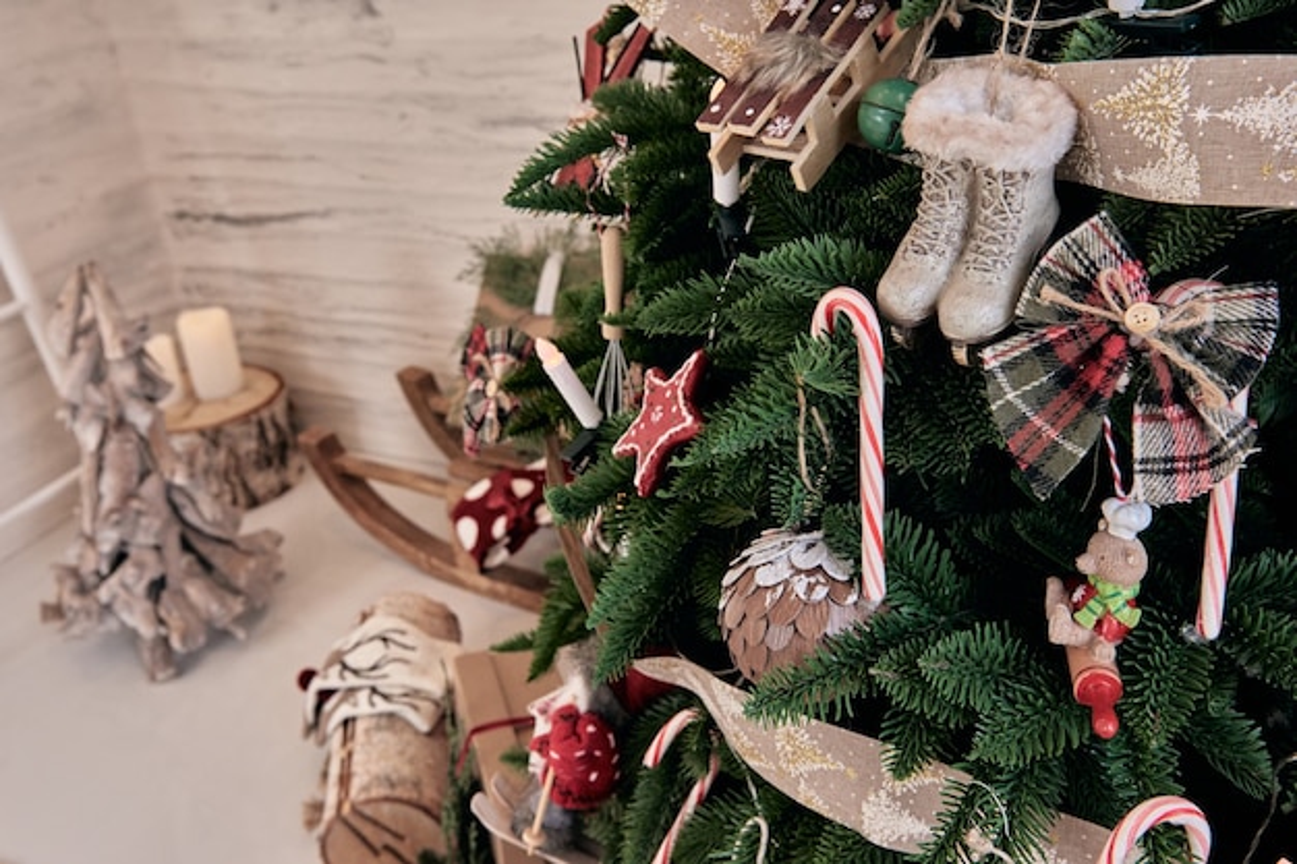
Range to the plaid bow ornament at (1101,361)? 0.620 m
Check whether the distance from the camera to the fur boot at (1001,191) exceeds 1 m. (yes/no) no
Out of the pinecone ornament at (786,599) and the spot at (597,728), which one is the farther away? the spot at (597,728)
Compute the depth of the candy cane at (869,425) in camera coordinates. 0.655 m
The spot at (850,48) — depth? 0.683 m
